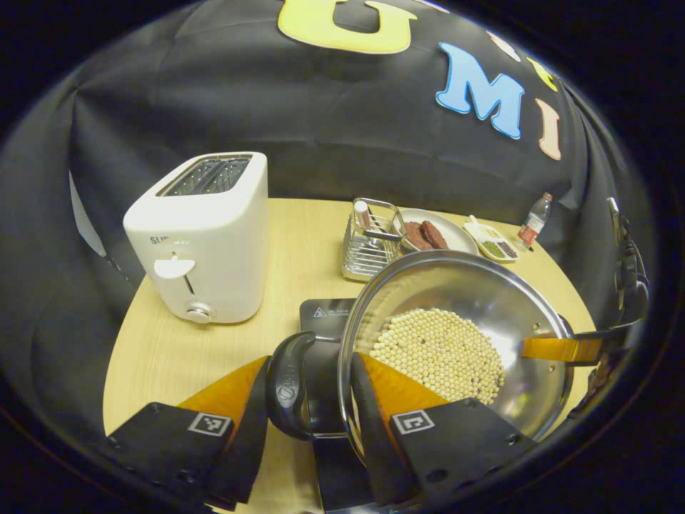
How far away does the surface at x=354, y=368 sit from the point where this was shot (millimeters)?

~117 millimeters.

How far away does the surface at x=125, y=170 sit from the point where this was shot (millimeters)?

~336 millimeters.

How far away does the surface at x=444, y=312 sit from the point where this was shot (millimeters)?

~240 millimeters.

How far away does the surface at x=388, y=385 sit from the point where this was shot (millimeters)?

~100 millimeters.

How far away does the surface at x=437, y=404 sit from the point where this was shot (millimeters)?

~76 millimeters.

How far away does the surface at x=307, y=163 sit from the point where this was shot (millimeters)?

~473 millimeters.

